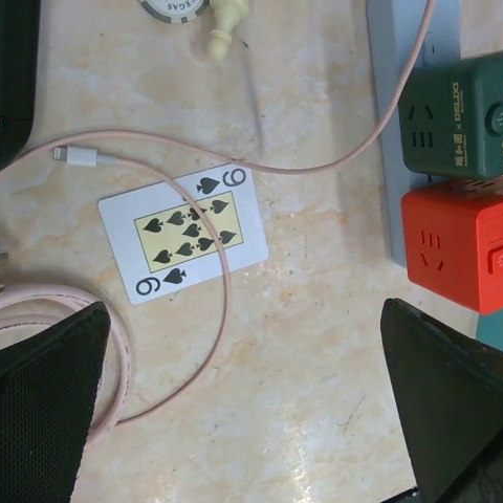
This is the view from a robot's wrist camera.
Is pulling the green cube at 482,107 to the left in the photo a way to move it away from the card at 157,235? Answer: no
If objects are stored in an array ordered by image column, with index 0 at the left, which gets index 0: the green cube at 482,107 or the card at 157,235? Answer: the card
